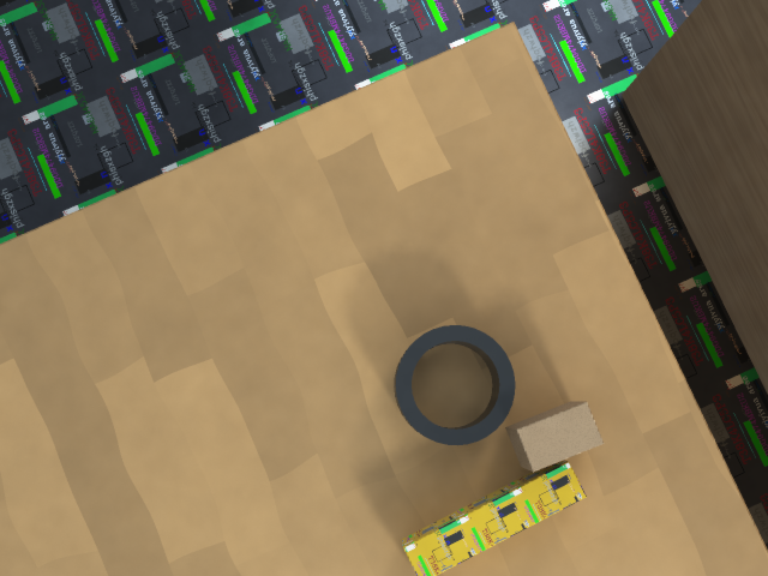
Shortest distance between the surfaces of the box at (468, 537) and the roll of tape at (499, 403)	5 centimetres
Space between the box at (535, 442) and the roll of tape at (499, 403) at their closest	1 centimetre
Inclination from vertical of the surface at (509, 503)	90°
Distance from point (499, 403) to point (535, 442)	5 centimetres
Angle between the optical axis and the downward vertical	6°
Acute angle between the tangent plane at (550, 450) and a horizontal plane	0°
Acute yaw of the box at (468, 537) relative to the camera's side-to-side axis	27°
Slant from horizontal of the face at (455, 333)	0°
